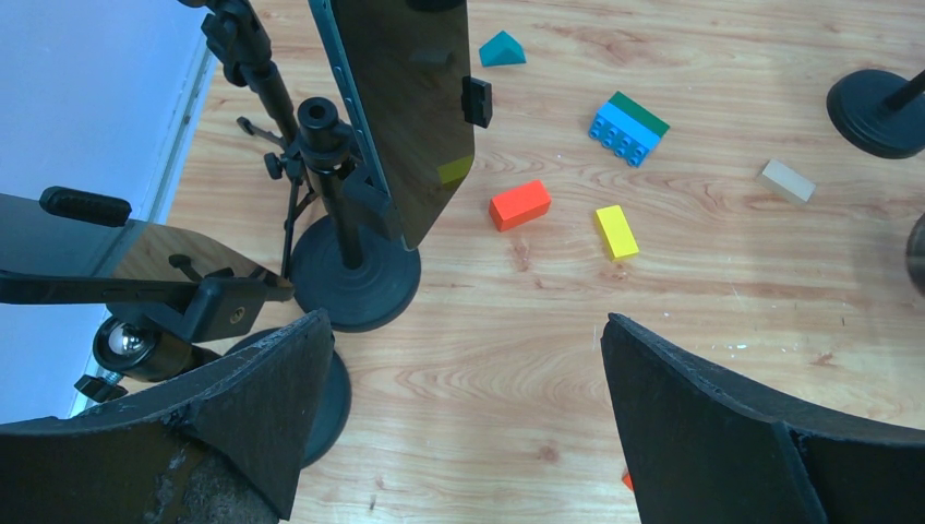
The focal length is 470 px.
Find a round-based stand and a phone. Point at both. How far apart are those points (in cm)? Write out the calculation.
Round-based stand: at (364, 295), depth ≈ 39.0 cm
Phone: at (396, 40), depth ≈ 15.4 cm
Offset across the image ≈ 11.7 cm
Depth offset = 39.0 − 15.4 = 23.6 cm
Total distance = √(offset across the image² + depth offset²) = √(11.7² + 23.6²) = 26.3 cm
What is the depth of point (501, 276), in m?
0.422
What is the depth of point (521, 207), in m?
0.420
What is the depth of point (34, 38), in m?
0.341
